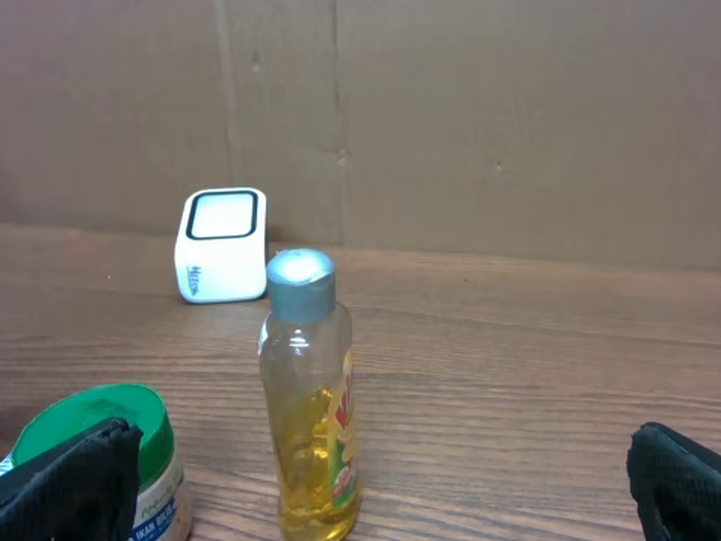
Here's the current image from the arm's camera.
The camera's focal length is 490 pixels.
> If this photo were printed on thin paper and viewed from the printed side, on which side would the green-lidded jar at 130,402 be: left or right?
left
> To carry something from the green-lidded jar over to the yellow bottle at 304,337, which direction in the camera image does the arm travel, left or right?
right
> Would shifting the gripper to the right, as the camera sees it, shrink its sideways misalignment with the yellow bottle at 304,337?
no
